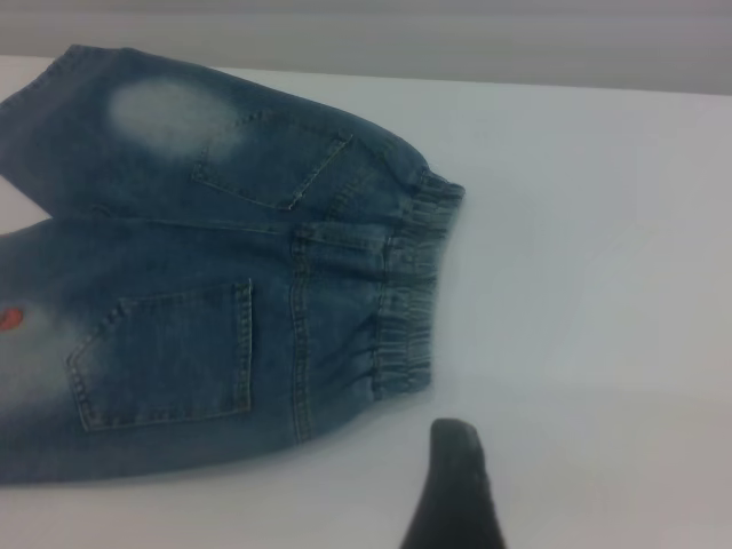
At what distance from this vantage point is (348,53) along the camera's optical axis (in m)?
0.740

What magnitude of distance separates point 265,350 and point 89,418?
12.4 cm

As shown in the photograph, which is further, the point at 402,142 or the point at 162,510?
the point at 402,142

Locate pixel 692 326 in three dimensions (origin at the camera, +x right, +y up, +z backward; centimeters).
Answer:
(23.1, -3.2, -48.9)

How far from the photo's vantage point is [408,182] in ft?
1.920

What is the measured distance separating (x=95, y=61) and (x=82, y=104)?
0.077 m

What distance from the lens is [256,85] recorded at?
26.84 inches

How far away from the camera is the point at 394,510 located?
1.380ft

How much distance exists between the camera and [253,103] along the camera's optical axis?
26.26 inches

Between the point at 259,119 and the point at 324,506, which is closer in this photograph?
the point at 324,506

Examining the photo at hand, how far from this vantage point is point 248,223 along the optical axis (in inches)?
22.46

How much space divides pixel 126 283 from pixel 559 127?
0.393m

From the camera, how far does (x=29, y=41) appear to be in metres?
0.801

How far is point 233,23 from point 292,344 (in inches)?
16.25

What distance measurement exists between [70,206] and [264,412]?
0.271 metres

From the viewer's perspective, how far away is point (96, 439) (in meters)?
0.462

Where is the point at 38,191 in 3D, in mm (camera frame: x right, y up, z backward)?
(-278, 76, -606)

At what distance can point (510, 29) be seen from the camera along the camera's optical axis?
2.241 feet

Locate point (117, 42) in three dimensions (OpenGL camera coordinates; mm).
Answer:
(-273, 267, -789)

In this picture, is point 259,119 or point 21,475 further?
point 259,119

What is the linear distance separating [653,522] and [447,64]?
0.491 metres
